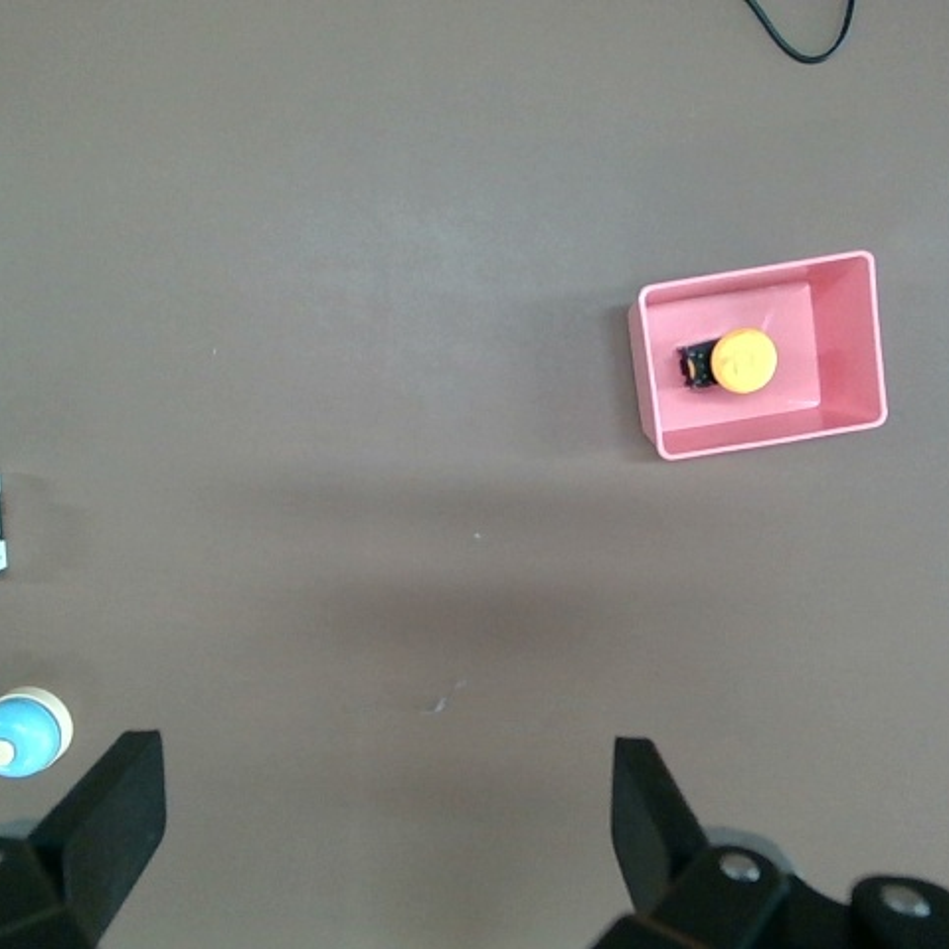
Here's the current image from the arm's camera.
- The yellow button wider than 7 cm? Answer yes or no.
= no
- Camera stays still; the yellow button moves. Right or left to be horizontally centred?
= left
